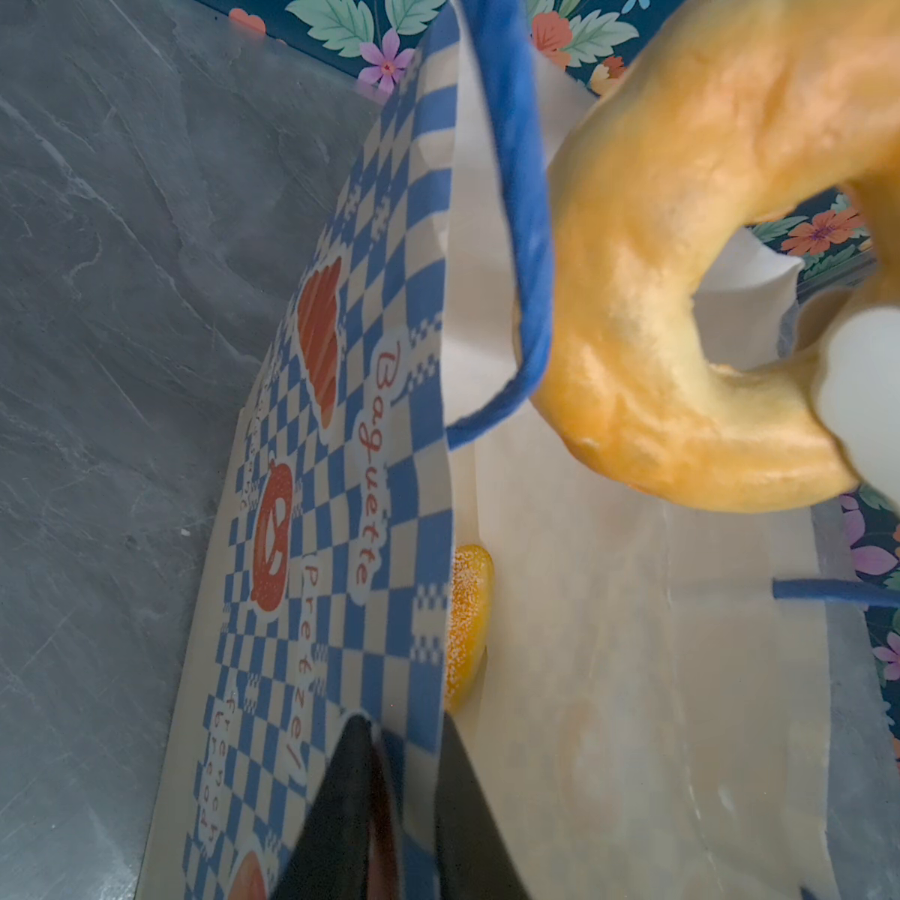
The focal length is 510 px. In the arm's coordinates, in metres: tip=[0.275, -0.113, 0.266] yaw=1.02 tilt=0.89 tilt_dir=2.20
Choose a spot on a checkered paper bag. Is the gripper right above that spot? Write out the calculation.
Checkered paper bag: at (335, 467)
Where the gripper would land: (227, 675)
Error right in the picture ≈ -0.011 m, ignoring height (the point only appears right of the landing spot because of the viewpoint)
Error up in the picture ≈ 0.053 m
Picture right, in the arm's axes = (cos(yaw), sin(yaw)) = (cos(1.02), sin(1.02)) = (0.523, 0.852)
Picture up, in the arm's axes = (-sin(yaw), cos(yaw)) = (-0.852, 0.523)
Move = error right × picture right + error up × picture up = -0.011 × (0.523, 0.852) + 0.053 × (-0.852, 0.523) = (-0.051, 0.018) m
Goal = tip + move = (0.275, -0.113) + (-0.051, 0.018) = (0.224, -0.095) m
Length of the move = √((-0.051)² + 0.018²) = 0.054 m
Lined up (within 0.02 m)? 0.054 ≥ 0.02, so no
